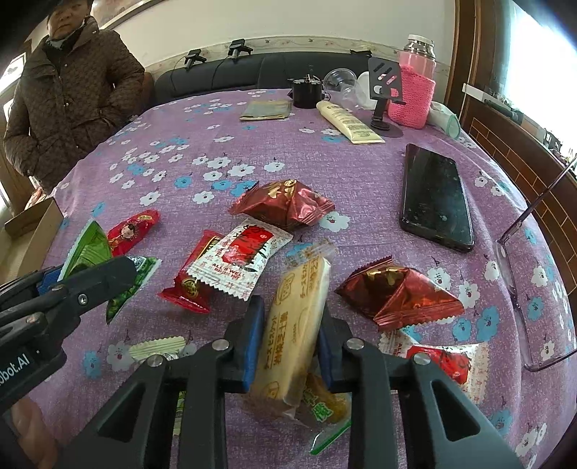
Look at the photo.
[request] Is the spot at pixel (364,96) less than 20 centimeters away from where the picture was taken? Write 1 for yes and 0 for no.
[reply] 0
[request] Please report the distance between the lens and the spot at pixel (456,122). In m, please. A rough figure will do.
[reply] ~0.28 meters
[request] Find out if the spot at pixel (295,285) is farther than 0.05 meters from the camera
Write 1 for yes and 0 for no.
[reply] 1
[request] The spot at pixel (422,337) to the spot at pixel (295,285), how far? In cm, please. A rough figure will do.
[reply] ~9 centimeters
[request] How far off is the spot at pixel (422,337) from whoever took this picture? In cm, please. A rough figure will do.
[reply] ~11 centimeters
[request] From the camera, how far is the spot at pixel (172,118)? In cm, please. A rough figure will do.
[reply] ~39 centimeters
